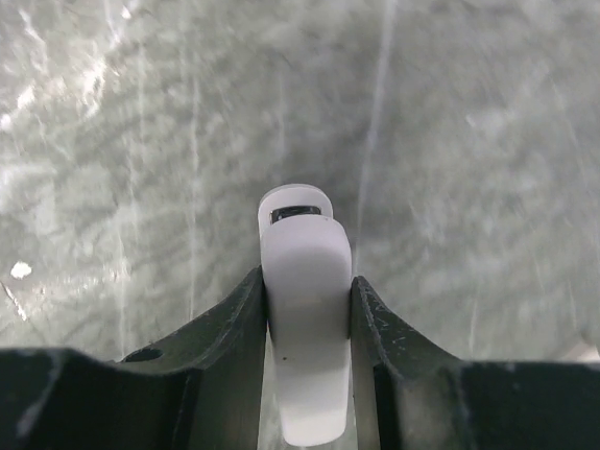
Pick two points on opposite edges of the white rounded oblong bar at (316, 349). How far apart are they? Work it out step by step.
Actual span ~ 10.6 cm
Edge pixels: (297, 184), (327, 442)
Apparent span = sqrt((327 - 297)**2 + (442 - 184)**2) = 260 px
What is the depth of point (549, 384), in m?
0.03
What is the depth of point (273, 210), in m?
0.16
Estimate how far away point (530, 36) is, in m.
0.19
